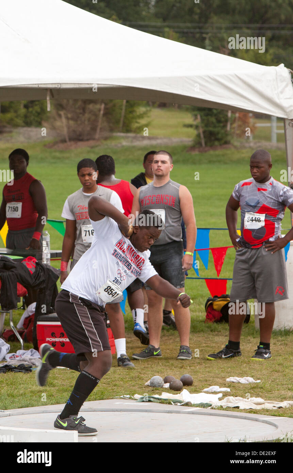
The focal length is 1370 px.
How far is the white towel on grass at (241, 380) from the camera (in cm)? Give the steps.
Endpoints: (226, 380), (260, 380)
True size ≈ 33.1 cm
Apparent size = 260 − 226 = 34 px
Distance = focal length × true size ÷ apparent size = 1370 × 33.1 ÷ 34 = 1333.7 cm
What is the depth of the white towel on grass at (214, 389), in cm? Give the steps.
Endpoints: (202, 390), (230, 390)
True size ≈ 25.7 cm
Apparent size = 230 − 202 = 28 px
Distance = focal length × true size ÷ apparent size = 1370 × 25.7 ÷ 28 = 1257.5 cm
